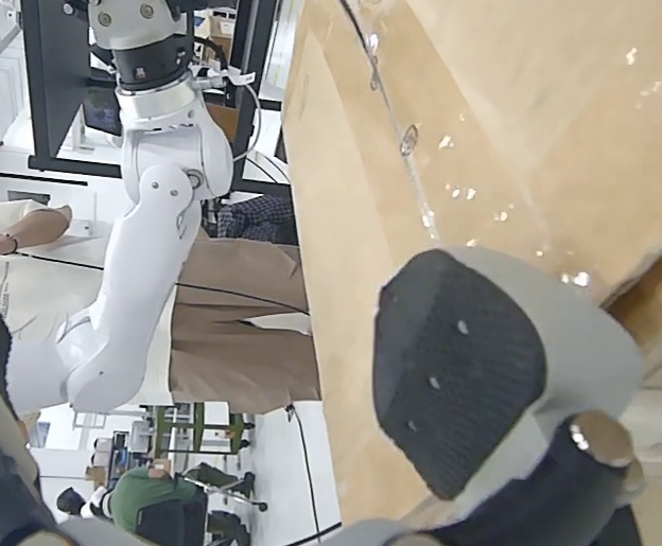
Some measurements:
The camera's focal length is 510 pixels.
| range to the surface at (643,235) | 9 cm |
| nearest to cam (the surface at (19,452)|the surface at (275,398)) | the surface at (19,452) |
| estimated depth of the surface at (104,533) | 6 cm |
